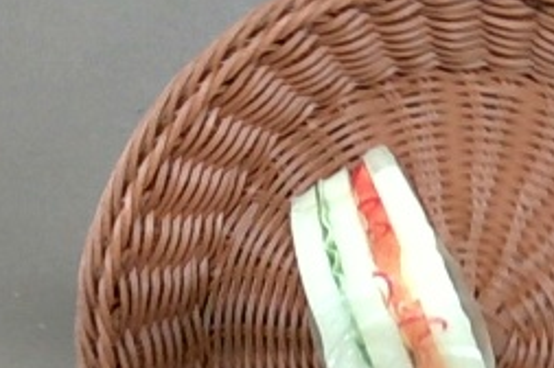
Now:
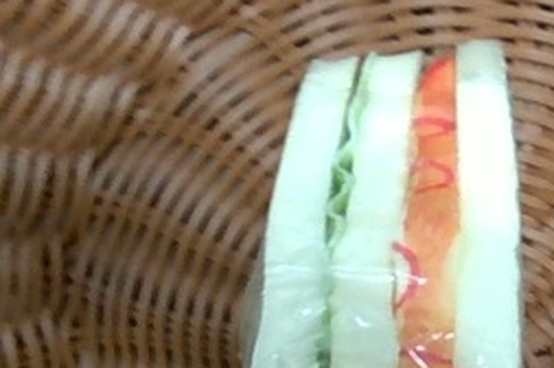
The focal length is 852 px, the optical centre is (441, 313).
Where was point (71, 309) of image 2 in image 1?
out of view
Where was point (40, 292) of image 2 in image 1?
out of view
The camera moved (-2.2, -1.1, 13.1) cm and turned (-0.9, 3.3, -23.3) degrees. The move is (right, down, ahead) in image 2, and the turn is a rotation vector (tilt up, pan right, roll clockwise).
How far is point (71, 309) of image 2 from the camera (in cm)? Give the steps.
Match in image 1: out of view, so can't triangulate
Depth by eye ≈ 22.7 cm
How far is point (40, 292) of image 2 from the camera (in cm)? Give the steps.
Match in image 1: out of view, so can't triangulate
Depth by eye ≈ 22.1 cm
